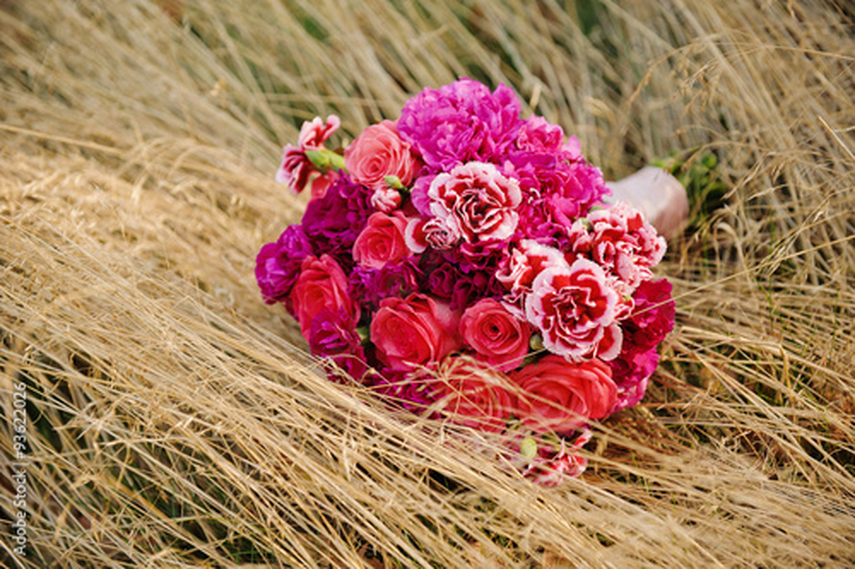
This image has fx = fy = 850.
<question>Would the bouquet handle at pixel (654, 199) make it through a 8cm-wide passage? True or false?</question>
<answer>True</answer>
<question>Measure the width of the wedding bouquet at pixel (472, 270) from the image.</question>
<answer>25.2cm or so.</answer>
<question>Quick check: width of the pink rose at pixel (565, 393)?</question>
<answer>Just about 5.7cm.</answer>
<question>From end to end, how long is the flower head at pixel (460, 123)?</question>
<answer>close to 7.3cm</answer>
